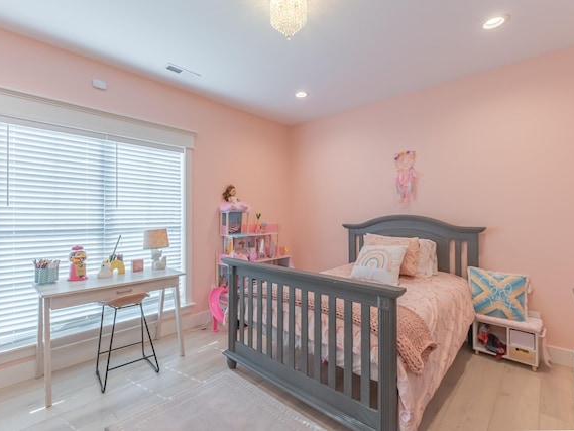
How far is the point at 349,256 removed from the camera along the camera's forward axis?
3.64 meters

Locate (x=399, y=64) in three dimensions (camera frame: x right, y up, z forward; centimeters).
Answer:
(102, 138, 260)

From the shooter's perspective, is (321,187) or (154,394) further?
(321,187)

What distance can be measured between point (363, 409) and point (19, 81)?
129 inches

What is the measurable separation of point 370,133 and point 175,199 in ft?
8.12

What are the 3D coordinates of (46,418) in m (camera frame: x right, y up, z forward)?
(-1.52, -1.29, 1.74)

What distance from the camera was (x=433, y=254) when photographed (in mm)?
2894

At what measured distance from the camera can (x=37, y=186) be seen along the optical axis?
7.23 ft

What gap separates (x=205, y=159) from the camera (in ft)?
10.9

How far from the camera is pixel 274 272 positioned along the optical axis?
2.03 m

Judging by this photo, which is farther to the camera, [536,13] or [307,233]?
[307,233]

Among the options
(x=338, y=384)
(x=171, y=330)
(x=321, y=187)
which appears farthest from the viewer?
(x=321, y=187)

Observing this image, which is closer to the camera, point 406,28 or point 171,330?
point 406,28

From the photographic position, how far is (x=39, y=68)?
2.19 m

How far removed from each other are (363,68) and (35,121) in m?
2.82

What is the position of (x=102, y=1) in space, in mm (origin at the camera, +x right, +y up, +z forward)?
(-1184, 1370, 1773)

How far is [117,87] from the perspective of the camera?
2.61 metres

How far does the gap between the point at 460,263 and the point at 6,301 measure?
13.0ft

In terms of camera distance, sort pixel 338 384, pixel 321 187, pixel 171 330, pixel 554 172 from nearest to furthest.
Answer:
pixel 338 384, pixel 554 172, pixel 171 330, pixel 321 187

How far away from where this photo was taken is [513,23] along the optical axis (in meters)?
2.08

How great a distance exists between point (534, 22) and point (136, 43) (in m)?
2.97

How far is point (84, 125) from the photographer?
2.40m

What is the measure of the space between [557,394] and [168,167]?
3787 mm
